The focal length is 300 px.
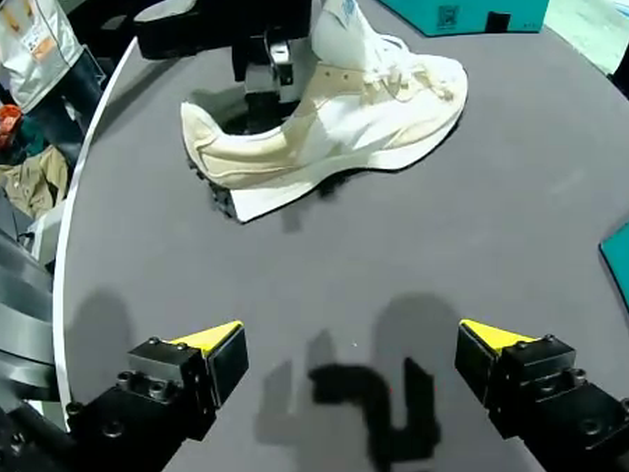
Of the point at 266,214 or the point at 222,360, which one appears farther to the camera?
the point at 266,214

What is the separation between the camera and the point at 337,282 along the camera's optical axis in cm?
23.7

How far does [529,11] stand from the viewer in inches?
12.65

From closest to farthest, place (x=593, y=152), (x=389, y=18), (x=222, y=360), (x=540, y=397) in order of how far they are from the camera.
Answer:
(x=540, y=397) < (x=222, y=360) < (x=593, y=152) < (x=389, y=18)

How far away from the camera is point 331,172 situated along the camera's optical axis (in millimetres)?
265

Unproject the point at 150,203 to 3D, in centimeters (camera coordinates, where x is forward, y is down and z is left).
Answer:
(31.3, -3.6, 19.6)

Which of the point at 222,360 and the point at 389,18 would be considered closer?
the point at 222,360

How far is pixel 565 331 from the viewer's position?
0.578 ft

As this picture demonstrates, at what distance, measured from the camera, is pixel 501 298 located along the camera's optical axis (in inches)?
8.03

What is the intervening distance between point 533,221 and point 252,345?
0.276 m

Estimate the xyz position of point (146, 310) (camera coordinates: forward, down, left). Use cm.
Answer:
(25.6, 7.5, 17.0)

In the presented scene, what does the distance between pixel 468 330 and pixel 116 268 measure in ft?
1.116

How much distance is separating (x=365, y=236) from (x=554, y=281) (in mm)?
180

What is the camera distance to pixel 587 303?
0.179 metres

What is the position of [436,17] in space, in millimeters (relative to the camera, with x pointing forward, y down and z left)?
(342, -344, -181)

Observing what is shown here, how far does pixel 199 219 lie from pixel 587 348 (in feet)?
1.293

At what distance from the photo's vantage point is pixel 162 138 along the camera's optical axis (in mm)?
361

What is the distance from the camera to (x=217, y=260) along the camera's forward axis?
0.870 feet

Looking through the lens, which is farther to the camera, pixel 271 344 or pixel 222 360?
pixel 271 344

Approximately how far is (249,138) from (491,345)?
200mm

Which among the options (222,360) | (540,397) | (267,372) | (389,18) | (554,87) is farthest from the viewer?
(389,18)

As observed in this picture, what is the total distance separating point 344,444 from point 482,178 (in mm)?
269

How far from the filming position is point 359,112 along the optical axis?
22.0 centimetres
